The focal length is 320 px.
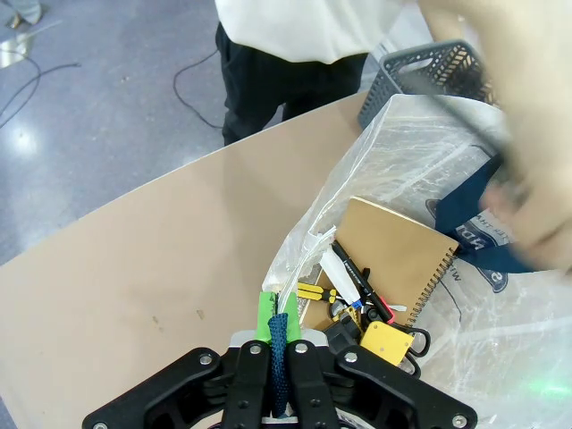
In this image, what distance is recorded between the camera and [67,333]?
355mm

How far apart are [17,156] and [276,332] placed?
5.946 feet

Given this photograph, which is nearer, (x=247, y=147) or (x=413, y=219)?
(x=413, y=219)

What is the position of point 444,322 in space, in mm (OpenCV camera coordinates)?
(204, 125, 352)

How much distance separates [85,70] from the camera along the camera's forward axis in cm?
142.6

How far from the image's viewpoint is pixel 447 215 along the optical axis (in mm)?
307

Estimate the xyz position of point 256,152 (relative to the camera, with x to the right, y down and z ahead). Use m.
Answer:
(-0.034, -0.099, 0.456)

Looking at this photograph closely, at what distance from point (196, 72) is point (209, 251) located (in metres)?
1.388

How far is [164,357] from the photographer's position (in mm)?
368

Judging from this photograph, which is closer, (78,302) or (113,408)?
(113,408)

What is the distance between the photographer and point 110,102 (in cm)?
139.5

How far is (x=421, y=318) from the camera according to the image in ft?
1.212

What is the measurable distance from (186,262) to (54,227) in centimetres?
120.3

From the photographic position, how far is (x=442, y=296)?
36.0 cm

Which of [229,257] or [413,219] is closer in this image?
[413,219]

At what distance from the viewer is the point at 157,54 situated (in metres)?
1.505

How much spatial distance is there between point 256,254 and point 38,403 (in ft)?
1.306
